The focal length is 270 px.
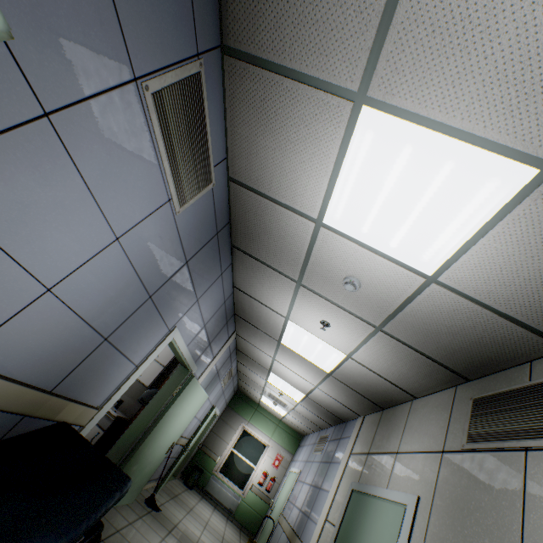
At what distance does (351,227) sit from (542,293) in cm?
129

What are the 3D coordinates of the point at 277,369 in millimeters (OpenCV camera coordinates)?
(141, 2177, 6031)

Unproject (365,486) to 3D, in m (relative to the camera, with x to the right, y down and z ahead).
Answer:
(1.23, 2.83, 3.57)

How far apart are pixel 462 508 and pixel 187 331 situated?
3172 millimetres

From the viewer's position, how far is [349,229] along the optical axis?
2232 millimetres

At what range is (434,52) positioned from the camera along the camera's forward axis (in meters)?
1.25

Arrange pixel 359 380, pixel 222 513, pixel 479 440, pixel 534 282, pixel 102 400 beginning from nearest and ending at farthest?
pixel 534 282 → pixel 479 440 → pixel 102 400 → pixel 359 380 → pixel 222 513

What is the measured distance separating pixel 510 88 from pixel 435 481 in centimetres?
301

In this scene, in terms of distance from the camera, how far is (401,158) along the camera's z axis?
5.39 ft

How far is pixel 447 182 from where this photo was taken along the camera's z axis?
5.25ft

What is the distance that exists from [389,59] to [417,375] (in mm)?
3113

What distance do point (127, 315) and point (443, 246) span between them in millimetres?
2544

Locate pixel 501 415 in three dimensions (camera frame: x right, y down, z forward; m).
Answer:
(1.82, 1.13, 2.14)

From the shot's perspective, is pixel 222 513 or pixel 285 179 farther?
pixel 222 513

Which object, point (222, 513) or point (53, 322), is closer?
point (53, 322)

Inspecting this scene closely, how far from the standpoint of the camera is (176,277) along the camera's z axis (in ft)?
8.96

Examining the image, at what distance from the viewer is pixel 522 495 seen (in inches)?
66.3

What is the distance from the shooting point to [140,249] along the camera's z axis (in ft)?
6.84

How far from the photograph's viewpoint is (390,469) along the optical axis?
326 cm

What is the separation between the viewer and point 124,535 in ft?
12.1

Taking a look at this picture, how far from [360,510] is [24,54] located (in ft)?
16.1

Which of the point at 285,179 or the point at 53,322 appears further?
the point at 285,179

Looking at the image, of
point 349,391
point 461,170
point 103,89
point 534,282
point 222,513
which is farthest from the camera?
point 222,513
